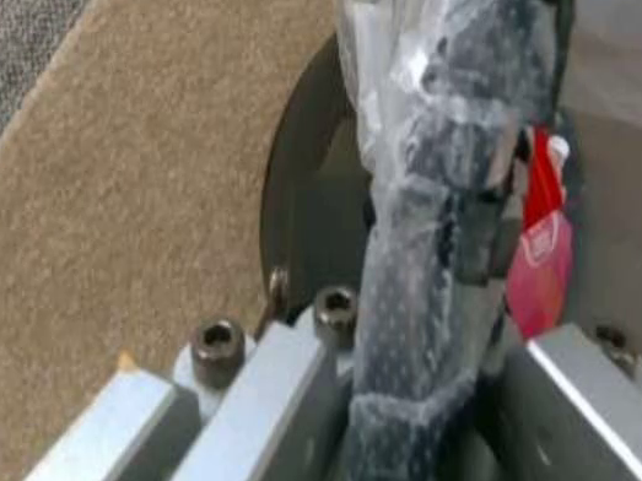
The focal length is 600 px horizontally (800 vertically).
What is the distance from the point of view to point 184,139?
0.359m

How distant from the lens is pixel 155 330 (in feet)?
1.135

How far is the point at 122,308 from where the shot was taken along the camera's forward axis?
1.137 ft

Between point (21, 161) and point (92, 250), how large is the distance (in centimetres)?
6.0

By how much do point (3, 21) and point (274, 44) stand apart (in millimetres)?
173

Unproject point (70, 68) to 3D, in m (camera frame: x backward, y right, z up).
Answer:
(-0.360, -0.153, 0.079)

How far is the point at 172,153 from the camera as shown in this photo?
35.7 cm

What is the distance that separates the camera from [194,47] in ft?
1.199

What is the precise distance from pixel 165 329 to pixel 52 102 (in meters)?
0.125

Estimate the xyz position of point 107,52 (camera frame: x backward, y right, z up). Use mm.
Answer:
(-362, -131, 87)

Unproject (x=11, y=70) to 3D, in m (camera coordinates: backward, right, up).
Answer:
(-0.367, -0.193, 0.080)

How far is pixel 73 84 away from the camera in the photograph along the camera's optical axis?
0.359m

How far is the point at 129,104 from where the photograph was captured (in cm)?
36.0

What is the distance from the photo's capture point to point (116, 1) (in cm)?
36.6

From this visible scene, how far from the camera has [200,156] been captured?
1.176 feet
